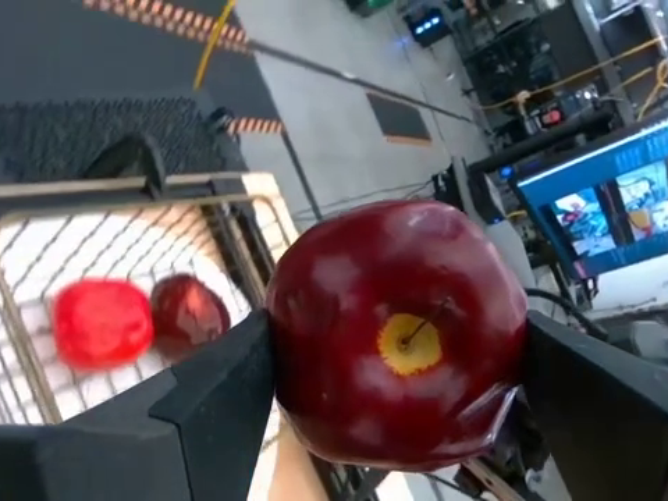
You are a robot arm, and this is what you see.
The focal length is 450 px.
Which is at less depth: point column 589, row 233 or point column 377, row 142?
point column 589, row 233

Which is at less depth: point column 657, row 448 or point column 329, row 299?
point column 657, row 448

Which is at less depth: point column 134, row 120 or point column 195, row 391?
point column 195, row 391

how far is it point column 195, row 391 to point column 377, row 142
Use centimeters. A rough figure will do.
368

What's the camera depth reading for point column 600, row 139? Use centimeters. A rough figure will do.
99

